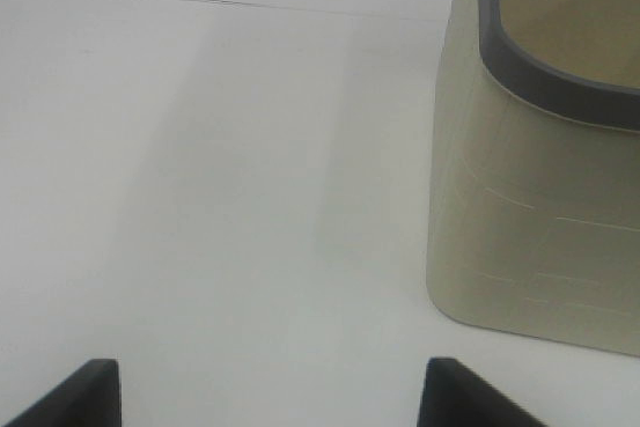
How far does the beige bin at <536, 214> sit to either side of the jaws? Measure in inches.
Right 5.7 in.
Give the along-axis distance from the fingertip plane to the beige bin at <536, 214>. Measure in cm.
19.1 cm.
